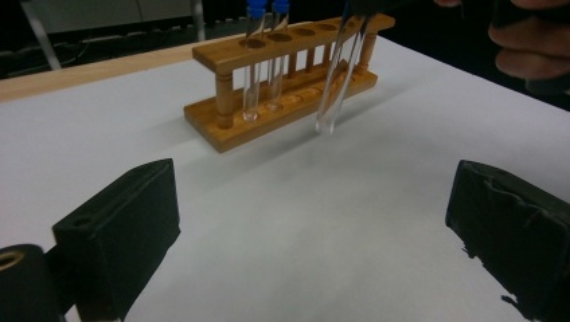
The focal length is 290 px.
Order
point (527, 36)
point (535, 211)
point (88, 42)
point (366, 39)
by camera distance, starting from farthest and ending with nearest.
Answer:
point (88, 42) → point (366, 39) → point (527, 36) → point (535, 211)

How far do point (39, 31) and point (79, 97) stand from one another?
4.456 feet

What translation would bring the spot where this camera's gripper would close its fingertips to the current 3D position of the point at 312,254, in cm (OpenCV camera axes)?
(0.9, 5.6, 8.5)

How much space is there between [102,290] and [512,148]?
1.259 ft

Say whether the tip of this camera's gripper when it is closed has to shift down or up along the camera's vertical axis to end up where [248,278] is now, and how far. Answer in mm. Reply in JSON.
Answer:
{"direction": "down", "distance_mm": 66}

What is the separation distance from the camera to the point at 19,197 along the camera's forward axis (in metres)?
0.211

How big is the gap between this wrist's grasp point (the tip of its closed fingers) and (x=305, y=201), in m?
0.122

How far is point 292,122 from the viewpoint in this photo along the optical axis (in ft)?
1.024

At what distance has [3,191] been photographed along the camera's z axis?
21.3cm

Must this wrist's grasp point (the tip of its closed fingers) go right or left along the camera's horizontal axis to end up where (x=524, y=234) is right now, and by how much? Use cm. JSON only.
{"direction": "right", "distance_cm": 4.4}

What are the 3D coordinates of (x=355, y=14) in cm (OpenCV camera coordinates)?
(3.5, -7.3, 14.3)

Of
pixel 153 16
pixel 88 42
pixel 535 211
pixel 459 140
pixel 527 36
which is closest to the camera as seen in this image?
pixel 535 211

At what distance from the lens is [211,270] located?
18.4 centimetres

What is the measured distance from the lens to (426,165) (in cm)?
28.0

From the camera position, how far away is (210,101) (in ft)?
0.988

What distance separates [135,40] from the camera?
1.893m

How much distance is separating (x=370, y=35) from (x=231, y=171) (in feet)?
0.775

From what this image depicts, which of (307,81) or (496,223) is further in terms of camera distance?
(307,81)

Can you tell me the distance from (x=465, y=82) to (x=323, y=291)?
399mm

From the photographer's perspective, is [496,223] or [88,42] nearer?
[496,223]

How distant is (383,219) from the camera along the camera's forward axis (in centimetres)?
22.7

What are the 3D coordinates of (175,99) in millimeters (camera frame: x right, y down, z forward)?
(-122, -69, 324)

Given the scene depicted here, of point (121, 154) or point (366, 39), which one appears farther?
point (366, 39)

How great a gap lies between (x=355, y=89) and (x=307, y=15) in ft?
3.745

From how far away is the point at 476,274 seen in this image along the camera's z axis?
0.651ft

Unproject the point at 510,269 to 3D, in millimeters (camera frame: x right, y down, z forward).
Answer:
(54, 26, 69)

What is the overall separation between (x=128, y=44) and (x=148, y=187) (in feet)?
7.041
